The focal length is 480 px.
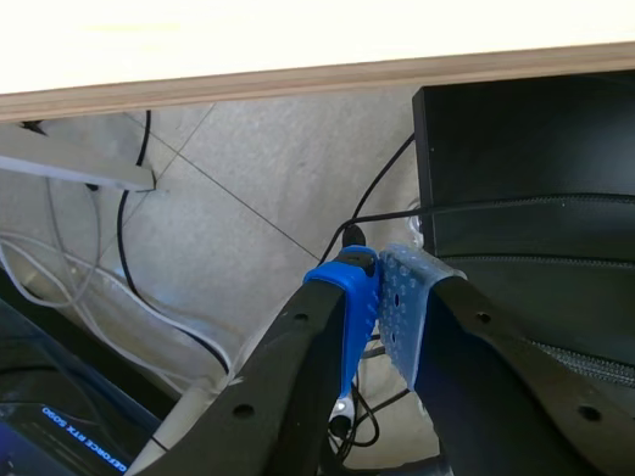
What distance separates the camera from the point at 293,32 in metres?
0.07

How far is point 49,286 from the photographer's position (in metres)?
0.73

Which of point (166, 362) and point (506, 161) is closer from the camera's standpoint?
point (506, 161)

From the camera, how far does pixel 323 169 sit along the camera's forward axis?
2.331ft

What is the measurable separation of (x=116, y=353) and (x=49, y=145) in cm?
38.1

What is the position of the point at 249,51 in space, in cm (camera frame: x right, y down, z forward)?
(-1.0, -2.6, 6.8)

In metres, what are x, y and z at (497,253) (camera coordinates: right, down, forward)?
(0.107, 0.009, 0.279)

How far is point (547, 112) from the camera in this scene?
0.914 feet

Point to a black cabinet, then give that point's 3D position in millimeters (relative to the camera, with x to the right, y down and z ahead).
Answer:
(556, 163), at (143, -45, 281)

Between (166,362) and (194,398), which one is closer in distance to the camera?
(194,398)

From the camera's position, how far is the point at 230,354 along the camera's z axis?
732 mm

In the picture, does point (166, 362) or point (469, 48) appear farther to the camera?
point (166, 362)

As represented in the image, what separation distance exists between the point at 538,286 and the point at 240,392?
0.841 feet

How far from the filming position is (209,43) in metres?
0.07

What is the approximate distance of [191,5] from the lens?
0.07 meters

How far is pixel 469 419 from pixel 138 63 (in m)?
0.08

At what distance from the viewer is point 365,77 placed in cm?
7.8

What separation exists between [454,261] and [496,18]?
22.4cm
